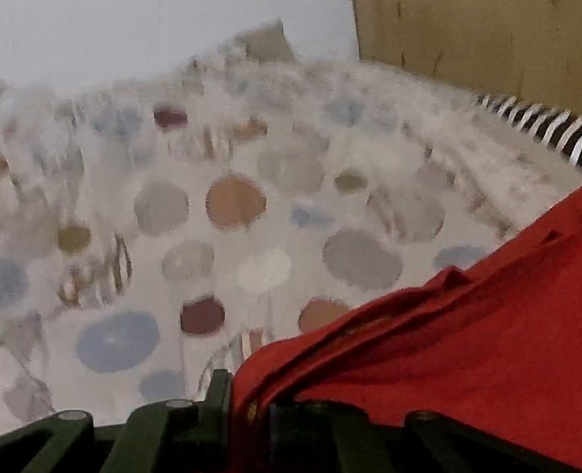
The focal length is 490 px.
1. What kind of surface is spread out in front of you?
It looks like a bed with a pale, spotted cover over it.
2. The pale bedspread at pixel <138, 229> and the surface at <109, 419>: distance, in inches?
Looks like 7.9 inches.
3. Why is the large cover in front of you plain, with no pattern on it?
It isn't plain; it has a pattern of coloured dots.
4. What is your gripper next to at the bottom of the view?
Your dark gripper is next to a piece of red fabric.
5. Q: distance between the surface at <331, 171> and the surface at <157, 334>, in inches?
It comes to 10.5 inches.
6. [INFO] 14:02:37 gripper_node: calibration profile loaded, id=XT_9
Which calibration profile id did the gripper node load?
XT_9
